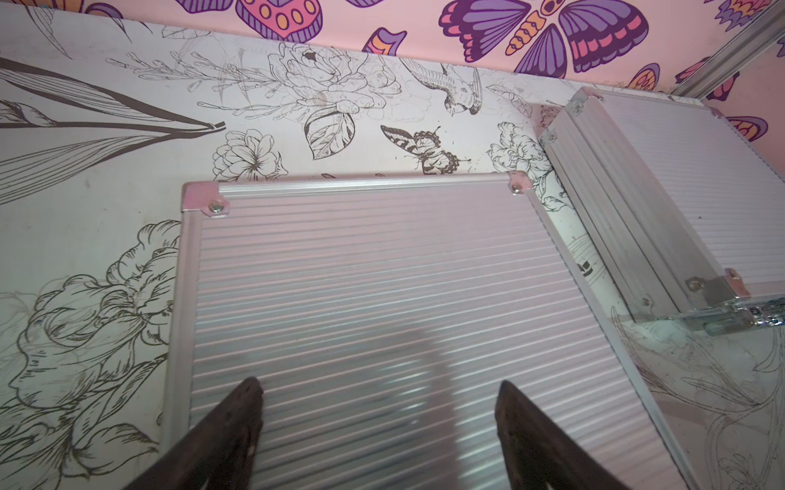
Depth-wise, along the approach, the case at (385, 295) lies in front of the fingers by 4.1 cm.
